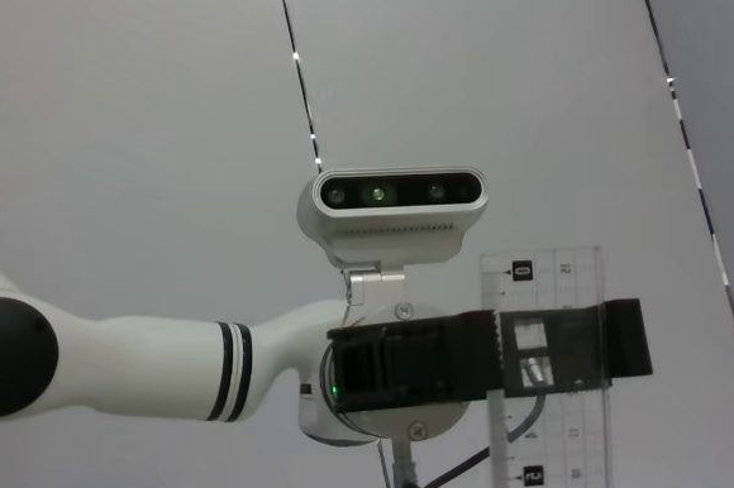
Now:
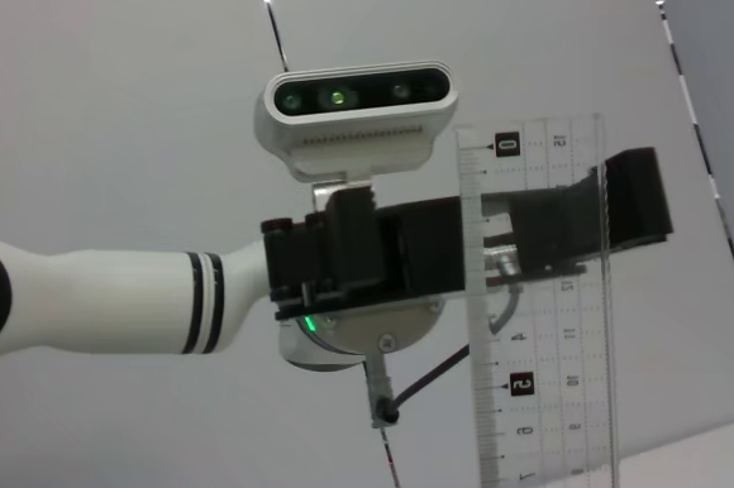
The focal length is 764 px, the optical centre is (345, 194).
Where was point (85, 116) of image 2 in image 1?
[121, 180]
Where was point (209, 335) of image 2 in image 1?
[234, 404]
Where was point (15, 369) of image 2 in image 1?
[35, 423]
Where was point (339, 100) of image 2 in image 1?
[380, 196]
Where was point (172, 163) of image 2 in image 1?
[201, 229]
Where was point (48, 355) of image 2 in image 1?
[68, 411]
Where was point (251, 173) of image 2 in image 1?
[275, 242]
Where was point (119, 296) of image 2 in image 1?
[157, 364]
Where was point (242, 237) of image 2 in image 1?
[263, 303]
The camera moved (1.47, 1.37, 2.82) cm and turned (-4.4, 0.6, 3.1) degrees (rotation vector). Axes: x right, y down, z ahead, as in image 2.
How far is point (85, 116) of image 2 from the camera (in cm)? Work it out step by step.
Match in image 1: (121, 180)
Lens distortion: small
Corrected for the turn = (121, 180) rotated by (4.4, -0.6, -3.1) degrees = (109, 133)
Shift in x = 109 - 85 = 24 px
Pixels from centre = 109 - 345 = -236 px
Depth = (focal length · move right - pixels from centre · move ahead) / shift = (764 · 1.47 - (-236) · 2.82) / 24 = (1123.08 - (-665.52)) / 24 = 1788.6 / 24 = 74.5 cm
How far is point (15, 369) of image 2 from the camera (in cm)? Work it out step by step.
Match in image 1: (35, 423)
Lens distortion: small
Corrected for the turn = (35, 423) rotated by (4.4, -0.6, -3.1) degrees = (43, 377)
Shift in x = 43 - 15 = 28 px
Pixels from centre = 43 - 345 = -302 px
Depth = (focal length · move right - pixels from centre · move ahead) / shift = (764 · 1.47 - (-302) · 2.82) / 28 = (1123.08 - (-851.64)) / 28 = 1974.72 / 28 = 70.5 cm
